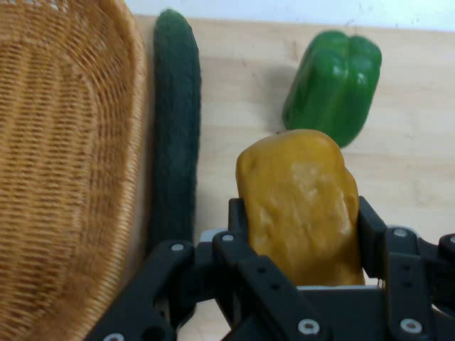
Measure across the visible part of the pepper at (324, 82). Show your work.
Actual size ≈ 6.2 cm
Endpoints: (296, 73), (373, 98)
Apparent size = √((373 - 296)² + (98 - 73)²) = 81 px
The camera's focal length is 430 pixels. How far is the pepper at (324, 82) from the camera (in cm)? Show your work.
Depth = focal length · actual size / apparent size = 430 · 6.2 / 81 = 32.9 cm
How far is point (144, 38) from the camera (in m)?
0.389
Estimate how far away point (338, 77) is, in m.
0.302
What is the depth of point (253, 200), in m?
0.177
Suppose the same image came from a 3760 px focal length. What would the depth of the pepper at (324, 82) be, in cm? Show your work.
Depth = focal length · actual size / apparent size = 3760 · 6.2 / 81 = 287.8 cm
